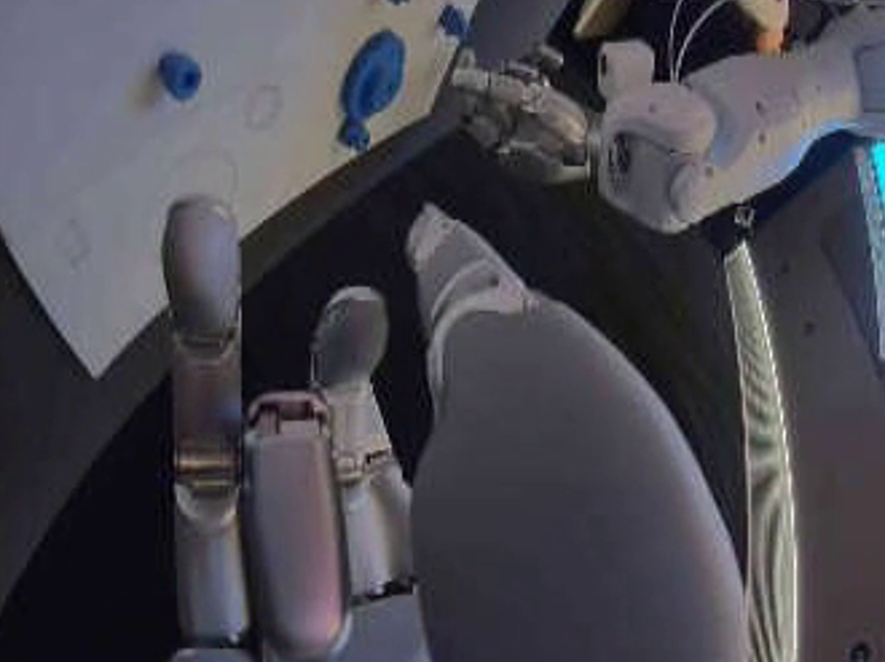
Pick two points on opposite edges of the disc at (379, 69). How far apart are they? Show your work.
Real size ≈ 5.6 cm
Opposite edges: (349, 115), (398, 42)
Apparent size = √((398 − 349)² + (115 − 42)²) = 88 px
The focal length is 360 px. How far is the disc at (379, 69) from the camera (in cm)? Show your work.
Distance from the camera = focal length × real size ÷ apparent size = 360 × 5.6 ÷ 88 = 22.9 cm
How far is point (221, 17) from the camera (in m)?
0.10
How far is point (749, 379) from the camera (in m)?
1.51
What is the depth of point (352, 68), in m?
0.21
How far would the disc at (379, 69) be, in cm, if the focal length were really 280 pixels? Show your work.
Distance from the camera = focal length × real size ÷ apparent size = 280 × 5.6 ÷ 88 = 17.8 cm
